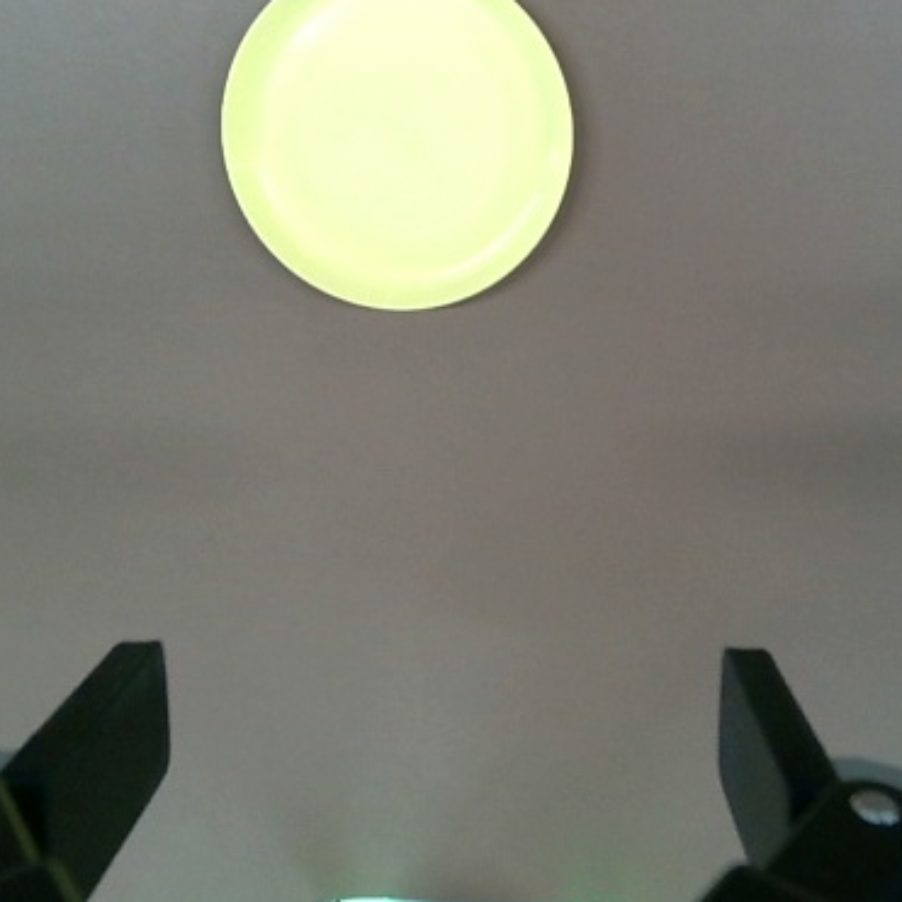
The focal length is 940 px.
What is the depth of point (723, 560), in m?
0.555
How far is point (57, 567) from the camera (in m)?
0.578
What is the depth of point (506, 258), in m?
0.509
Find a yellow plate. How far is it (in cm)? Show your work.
Position in the image: (395, 134)
Edges: (222, 131), (572, 131)
Span in the image = 572 - 222 = 350 px
Real span: about 18.5 cm
Distance from the camera = focal length * real span / span in the image = 940 * 18.5 / 350 = 49.7 cm
